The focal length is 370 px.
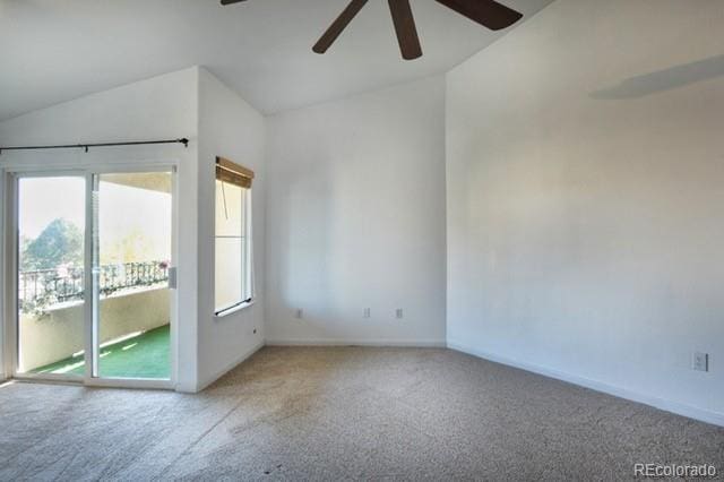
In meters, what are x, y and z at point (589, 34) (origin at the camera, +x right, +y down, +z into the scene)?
(2.03, -1.84, 3.28)

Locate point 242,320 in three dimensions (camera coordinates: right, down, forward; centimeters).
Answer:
(-133, 89, 412)

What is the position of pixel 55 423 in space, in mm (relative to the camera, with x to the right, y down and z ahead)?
(-2252, 1344, 2713)

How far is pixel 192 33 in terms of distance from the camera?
2.76 metres

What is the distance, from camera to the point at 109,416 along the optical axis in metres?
2.80

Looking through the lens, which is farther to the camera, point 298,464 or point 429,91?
point 429,91

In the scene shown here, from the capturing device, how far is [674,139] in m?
2.82

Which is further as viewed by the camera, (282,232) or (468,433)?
(282,232)

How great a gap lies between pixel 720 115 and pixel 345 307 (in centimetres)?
386

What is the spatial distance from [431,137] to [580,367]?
2.95 m

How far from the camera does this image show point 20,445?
2424 millimetres

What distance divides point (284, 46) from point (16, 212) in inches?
122

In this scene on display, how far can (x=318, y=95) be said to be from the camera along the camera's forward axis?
4480mm

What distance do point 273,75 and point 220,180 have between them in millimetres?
1186

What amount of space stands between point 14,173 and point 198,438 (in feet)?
10.6

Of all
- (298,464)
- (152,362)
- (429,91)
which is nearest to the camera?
(298,464)

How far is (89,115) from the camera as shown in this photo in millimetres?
3371

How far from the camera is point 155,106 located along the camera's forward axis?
3.29 meters

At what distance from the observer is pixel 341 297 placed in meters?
4.69

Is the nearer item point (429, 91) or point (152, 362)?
point (152, 362)

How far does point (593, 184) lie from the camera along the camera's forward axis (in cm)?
327

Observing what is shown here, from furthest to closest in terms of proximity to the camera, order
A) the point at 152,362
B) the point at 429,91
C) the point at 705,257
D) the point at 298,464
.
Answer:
the point at 429,91
the point at 152,362
the point at 705,257
the point at 298,464

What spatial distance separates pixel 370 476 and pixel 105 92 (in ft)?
12.4
